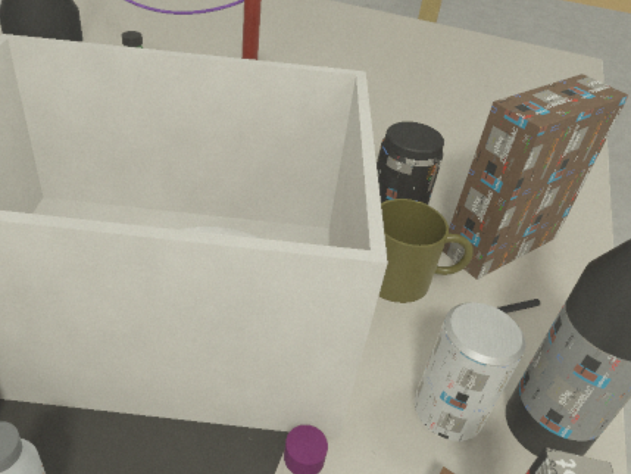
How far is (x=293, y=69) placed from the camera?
0.599m

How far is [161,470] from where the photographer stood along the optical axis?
1.583ft

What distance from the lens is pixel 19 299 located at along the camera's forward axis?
419 mm

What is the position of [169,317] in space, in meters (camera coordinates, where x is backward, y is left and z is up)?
(-0.427, 0.111, -0.061)

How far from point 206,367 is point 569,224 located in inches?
22.94

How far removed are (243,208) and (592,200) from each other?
525mm

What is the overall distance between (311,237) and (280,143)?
133 millimetres

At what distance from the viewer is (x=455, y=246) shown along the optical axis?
28.40 inches

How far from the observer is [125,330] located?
439 millimetres

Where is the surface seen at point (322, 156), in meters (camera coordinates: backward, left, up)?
(-0.671, -0.008, 0.096)

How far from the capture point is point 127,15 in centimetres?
122.7

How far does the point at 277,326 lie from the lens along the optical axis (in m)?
0.430

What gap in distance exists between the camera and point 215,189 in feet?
2.315

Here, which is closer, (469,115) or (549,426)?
(549,426)

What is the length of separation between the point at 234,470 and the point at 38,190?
0.441 metres

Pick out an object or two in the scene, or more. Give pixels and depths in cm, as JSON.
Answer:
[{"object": "can", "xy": [468, 370], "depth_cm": 47.7}]
